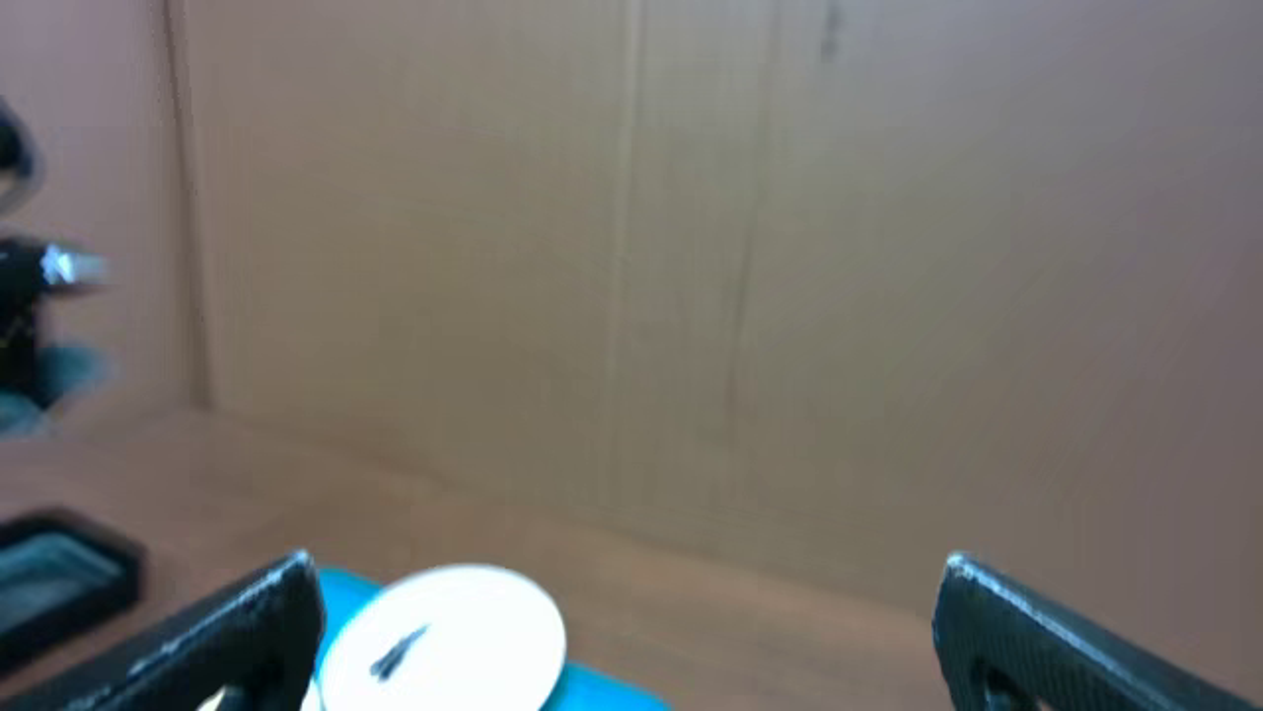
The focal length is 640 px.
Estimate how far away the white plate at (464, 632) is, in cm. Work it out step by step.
Real size ≈ 19.1 cm
Opposite edges: (338, 637), (565, 637)
Size in the image = 565 - 338 = 227 px
Depth = focal length * real size / size in the image = 640 * 19.1 / 227 = 53.9 cm
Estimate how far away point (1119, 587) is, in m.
0.554
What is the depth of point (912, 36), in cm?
52.1
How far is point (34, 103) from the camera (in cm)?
78.9
